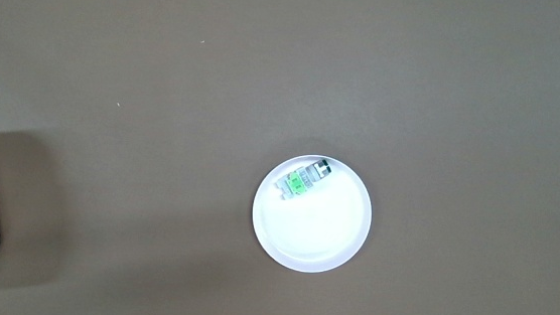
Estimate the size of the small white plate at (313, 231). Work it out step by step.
True size ~ 18.5 cm
Edges: (253, 213), (371, 213)
Apparent size = 371 - 253 = 118 px
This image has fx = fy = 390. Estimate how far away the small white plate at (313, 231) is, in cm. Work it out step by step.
Depth = focal length * true size / apparent size = 390 * 18.5 / 118 = 61.1 cm
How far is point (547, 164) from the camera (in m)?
0.603
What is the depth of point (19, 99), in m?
0.629
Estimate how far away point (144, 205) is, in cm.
63.4
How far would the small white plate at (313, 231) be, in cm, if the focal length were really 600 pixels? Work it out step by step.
Depth = focal length * true size / apparent size = 600 * 18.5 / 118 = 94.1 cm
